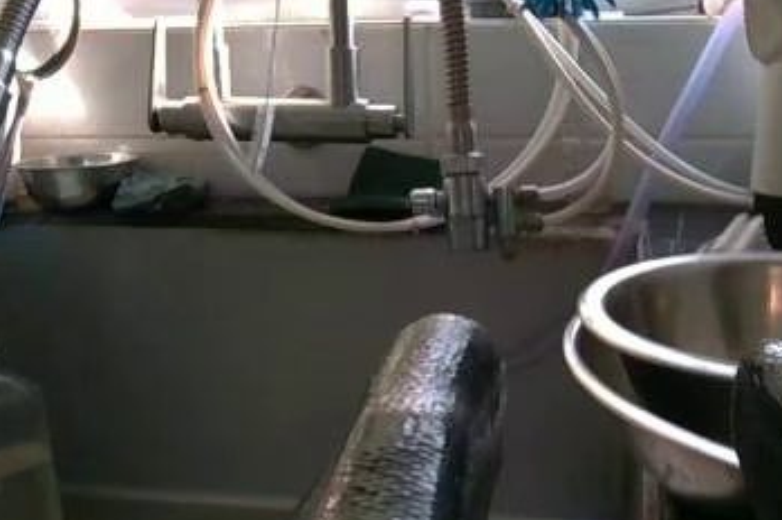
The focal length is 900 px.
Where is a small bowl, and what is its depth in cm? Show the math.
Location: (66, 182)
Opposite edges: (23, 181), (119, 181)
Size in the image = 119 - 23 = 96 px
Actual size ~ 7.3 cm
Distance = focal length * actual size / size in the image = 900 * 7.3 / 96 = 68.4 cm
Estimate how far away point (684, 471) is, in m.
0.21
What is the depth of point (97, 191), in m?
0.66
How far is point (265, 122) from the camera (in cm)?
59.2
